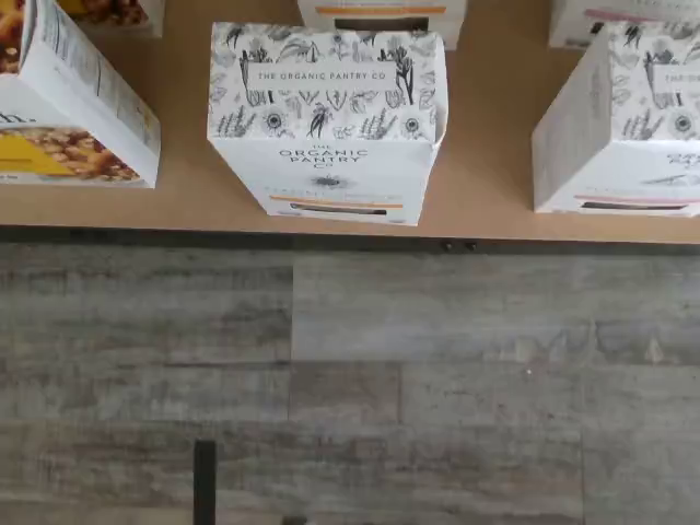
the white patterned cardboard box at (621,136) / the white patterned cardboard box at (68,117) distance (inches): 12.0
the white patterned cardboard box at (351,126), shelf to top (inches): 7.6
